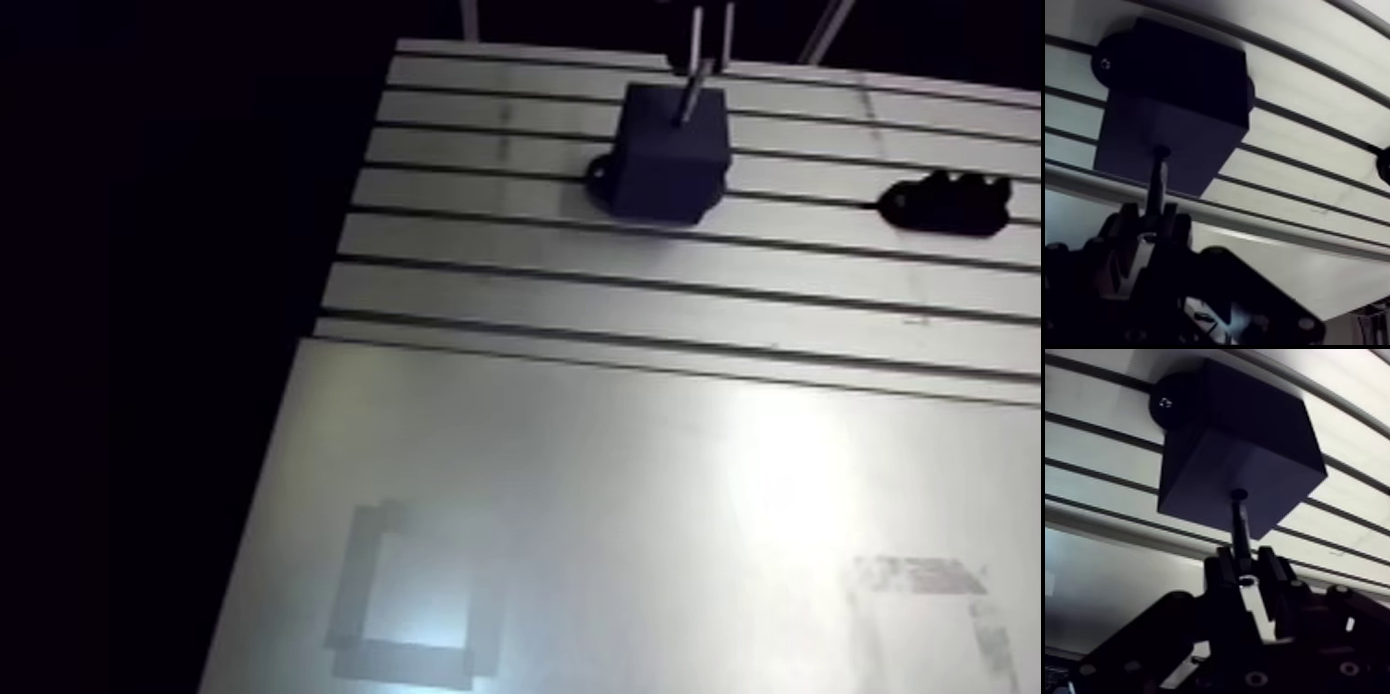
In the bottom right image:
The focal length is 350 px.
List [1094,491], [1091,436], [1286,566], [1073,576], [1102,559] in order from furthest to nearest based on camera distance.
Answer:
[1073,576] > [1102,559] > [1094,491] > [1091,436] > [1286,566]

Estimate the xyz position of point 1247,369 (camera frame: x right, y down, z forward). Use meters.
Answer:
(0.020, -0.096, 0.210)

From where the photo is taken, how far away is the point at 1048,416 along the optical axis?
0.770 feet

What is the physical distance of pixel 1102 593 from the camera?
45.9 cm

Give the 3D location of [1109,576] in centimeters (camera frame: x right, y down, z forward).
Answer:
(-13.2, 6.8, 41.6)

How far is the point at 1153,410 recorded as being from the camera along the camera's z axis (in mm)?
222

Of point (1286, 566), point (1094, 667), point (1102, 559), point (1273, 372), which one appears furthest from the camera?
point (1102, 559)

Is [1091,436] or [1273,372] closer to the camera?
[1273,372]

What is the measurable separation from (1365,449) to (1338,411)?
47mm

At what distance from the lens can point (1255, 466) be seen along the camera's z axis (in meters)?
0.184

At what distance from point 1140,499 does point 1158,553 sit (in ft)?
0.258

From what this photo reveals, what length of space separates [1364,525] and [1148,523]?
0.748ft

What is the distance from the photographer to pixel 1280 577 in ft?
0.483

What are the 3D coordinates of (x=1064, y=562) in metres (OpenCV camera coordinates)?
(-0.179, 0.049, 0.386)

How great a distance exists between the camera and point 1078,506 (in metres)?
0.325

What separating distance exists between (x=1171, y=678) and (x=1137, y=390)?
1.846 feet

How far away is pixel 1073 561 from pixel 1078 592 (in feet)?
0.301

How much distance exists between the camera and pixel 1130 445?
26.0 cm

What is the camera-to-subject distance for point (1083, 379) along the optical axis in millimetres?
208

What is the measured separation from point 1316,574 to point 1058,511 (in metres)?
0.322

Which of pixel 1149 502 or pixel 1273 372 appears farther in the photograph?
pixel 1149 502

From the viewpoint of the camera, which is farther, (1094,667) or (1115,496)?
(1115,496)

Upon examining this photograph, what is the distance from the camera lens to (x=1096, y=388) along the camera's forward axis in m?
0.216
